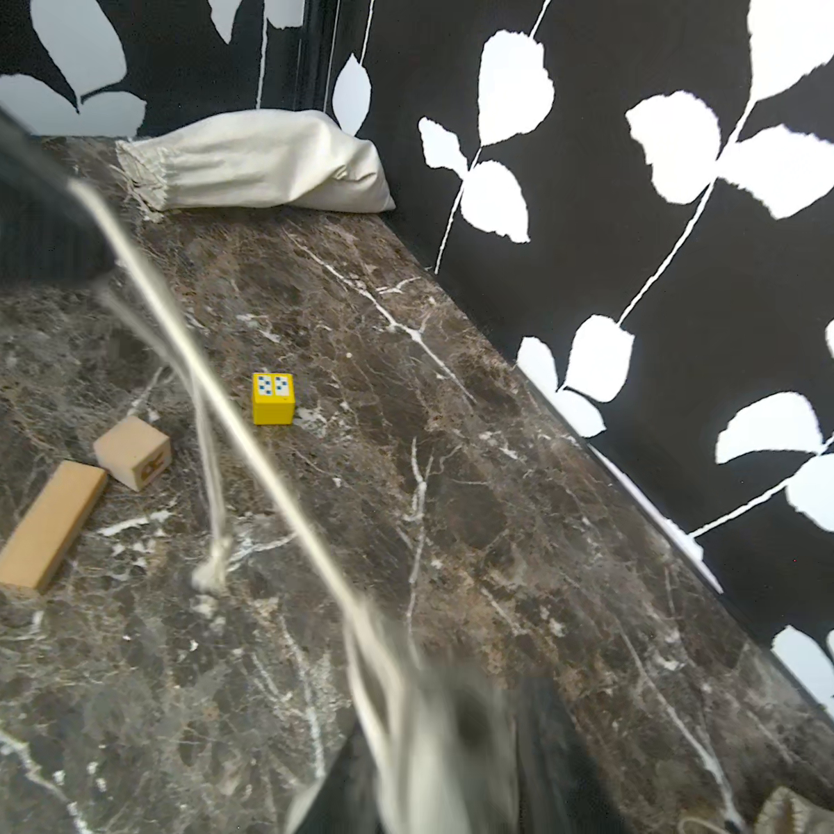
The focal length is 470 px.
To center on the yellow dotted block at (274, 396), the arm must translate left.
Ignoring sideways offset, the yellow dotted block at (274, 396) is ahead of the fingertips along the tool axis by 27 centimetres.
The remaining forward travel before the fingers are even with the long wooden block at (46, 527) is 16 centimetres.
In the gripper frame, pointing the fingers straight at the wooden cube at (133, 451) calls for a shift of 21 centimetres left and 6 centimetres down.
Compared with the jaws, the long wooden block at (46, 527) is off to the left.
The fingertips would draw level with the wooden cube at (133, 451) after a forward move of 20 centimetres.
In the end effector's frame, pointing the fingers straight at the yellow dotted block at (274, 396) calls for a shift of 15 centimetres left and 5 centimetres down.
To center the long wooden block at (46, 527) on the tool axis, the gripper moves 24 centimetres left and 8 centimetres down.
